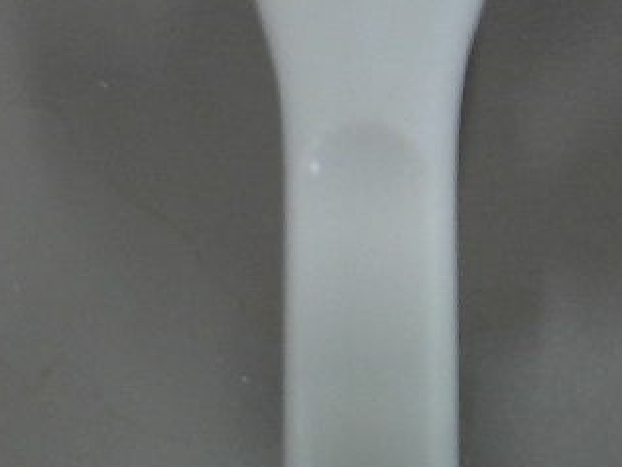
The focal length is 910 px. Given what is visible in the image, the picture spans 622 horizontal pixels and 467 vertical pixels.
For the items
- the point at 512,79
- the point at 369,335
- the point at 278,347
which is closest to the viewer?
the point at 369,335

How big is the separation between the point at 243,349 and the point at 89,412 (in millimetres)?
40

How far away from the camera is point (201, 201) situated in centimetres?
18.7

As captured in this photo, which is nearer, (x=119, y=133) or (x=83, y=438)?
(x=119, y=133)

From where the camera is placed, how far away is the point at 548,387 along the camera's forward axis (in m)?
0.19

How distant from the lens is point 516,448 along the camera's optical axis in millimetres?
201

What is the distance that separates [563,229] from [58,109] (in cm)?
10.4

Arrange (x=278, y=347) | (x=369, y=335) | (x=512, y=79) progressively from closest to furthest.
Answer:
(x=369, y=335) < (x=512, y=79) < (x=278, y=347)

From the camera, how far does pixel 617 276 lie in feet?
0.60

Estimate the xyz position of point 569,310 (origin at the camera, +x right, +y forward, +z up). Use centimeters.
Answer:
(5.3, 18.8, -1.6)

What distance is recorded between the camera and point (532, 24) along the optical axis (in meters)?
0.17

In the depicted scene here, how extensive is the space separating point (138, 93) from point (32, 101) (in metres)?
0.02

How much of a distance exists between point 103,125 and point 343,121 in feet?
0.22

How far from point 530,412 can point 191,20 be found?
0.11 m

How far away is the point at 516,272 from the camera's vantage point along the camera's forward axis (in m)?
0.19

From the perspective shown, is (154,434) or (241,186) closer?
(241,186)

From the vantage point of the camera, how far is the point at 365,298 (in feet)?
0.43

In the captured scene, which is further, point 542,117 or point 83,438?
point 83,438

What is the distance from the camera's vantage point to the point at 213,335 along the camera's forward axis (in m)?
0.20

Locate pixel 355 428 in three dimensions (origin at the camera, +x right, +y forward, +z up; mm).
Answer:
(6, 131, -28)

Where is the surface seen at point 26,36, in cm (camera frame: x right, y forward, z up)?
(-5.6, 17.7, 3.9)

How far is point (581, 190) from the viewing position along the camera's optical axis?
0.18m

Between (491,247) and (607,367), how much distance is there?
0.04 metres
